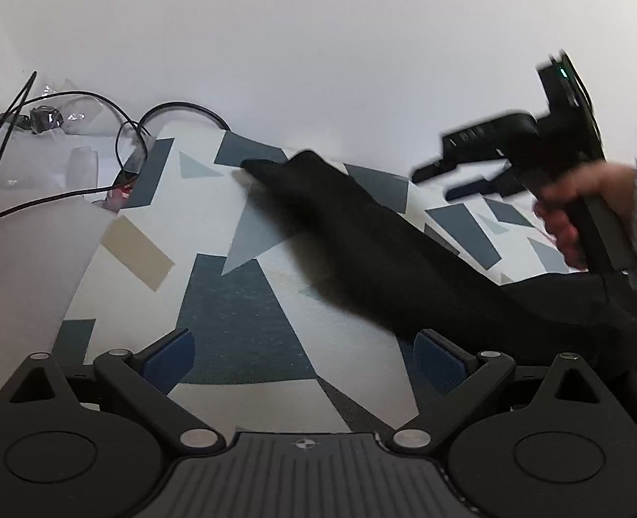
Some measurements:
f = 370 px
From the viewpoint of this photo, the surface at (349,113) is 0.506 m away.
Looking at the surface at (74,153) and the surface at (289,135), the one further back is the surface at (289,135).
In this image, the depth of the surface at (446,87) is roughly 0.490 m.
